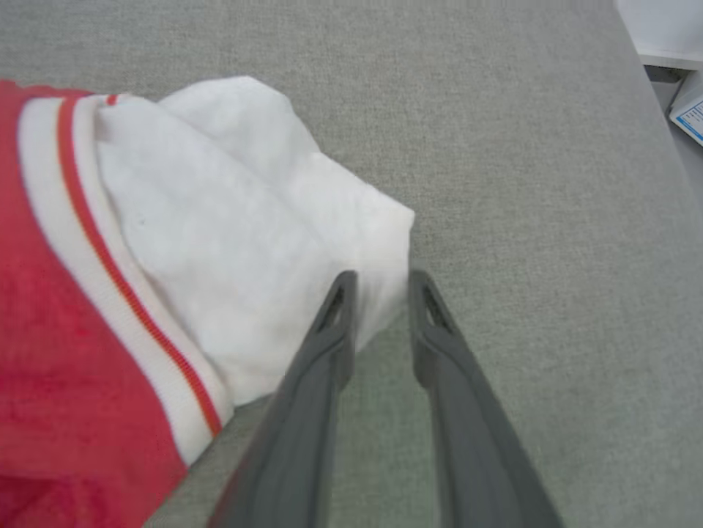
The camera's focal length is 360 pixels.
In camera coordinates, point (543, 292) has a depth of 151 millimeters.
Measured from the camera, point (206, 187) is 115 millimeters away.
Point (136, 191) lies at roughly 113 millimeters from the camera.
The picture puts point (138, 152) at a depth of 115 millimeters.
